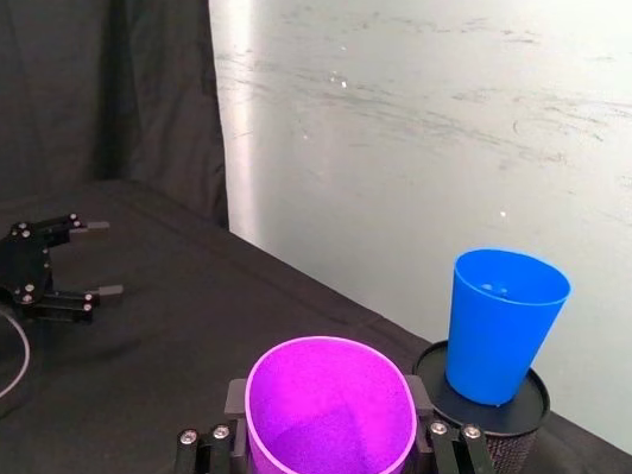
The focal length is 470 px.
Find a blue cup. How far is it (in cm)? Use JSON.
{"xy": [490, 280], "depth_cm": 30.1}
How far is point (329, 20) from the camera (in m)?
0.80
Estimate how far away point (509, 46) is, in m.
0.61
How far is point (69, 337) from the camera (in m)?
0.47
